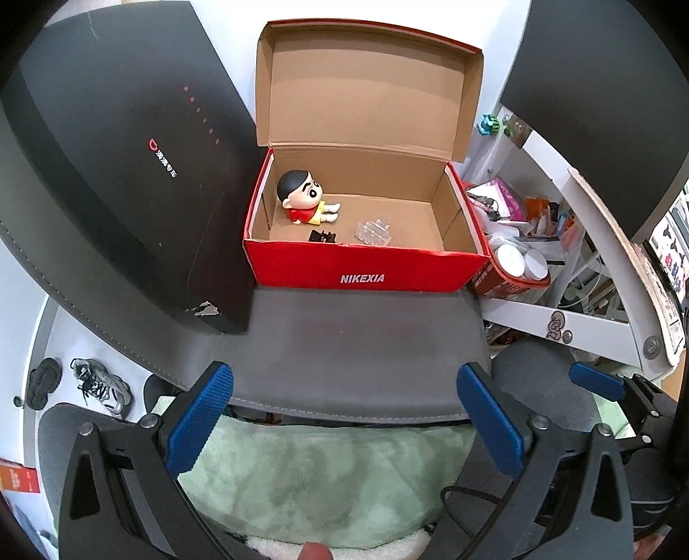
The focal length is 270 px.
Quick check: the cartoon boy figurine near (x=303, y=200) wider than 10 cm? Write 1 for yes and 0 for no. 0
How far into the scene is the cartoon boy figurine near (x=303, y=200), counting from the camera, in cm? 38.6
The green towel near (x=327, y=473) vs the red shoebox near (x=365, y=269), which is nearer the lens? green towel
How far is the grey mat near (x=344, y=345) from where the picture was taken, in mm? 335
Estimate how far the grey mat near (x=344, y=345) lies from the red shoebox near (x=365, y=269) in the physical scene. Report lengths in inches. 4.0
